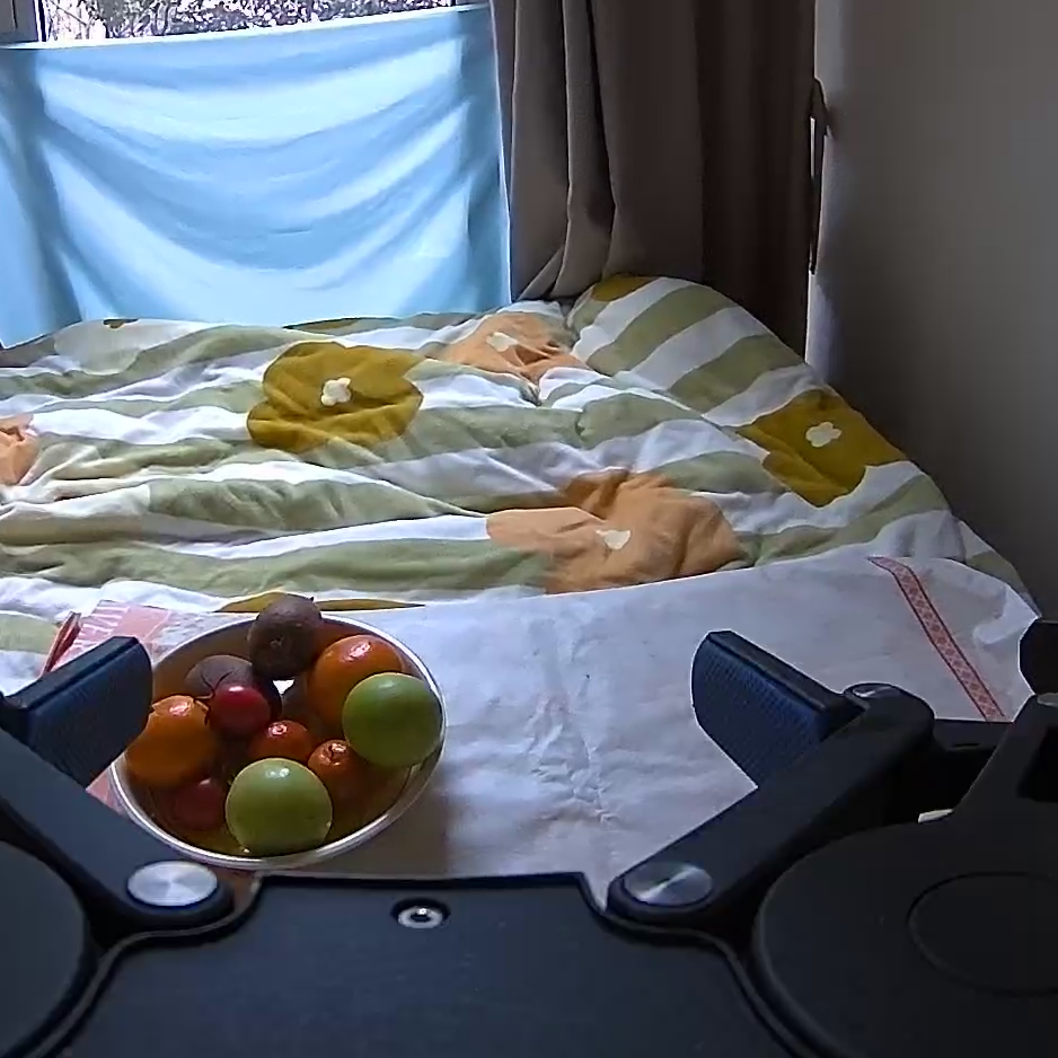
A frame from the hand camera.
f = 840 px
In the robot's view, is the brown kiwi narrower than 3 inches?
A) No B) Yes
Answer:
B
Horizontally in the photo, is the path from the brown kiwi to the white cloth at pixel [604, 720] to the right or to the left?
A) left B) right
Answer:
B
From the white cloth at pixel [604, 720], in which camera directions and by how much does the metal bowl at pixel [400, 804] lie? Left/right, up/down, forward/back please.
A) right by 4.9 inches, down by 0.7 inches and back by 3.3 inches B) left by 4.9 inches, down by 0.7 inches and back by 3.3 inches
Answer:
B
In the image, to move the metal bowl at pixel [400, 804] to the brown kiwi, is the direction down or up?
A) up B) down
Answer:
A
